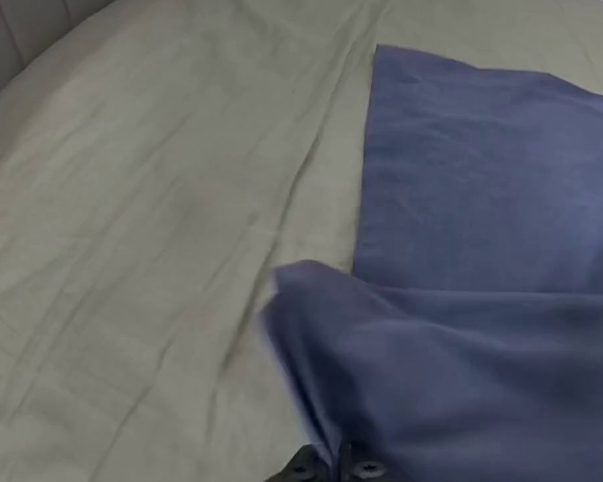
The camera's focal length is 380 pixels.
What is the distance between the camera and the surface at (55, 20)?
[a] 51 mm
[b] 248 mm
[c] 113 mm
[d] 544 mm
d
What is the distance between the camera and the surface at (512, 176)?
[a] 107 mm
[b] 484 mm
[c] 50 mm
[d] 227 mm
d
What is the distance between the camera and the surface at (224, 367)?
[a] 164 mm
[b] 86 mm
a
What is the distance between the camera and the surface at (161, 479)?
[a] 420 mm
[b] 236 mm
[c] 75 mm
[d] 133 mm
d
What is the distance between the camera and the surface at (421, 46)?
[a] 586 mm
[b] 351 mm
b
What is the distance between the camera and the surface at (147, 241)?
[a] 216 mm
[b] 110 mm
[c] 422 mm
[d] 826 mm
a
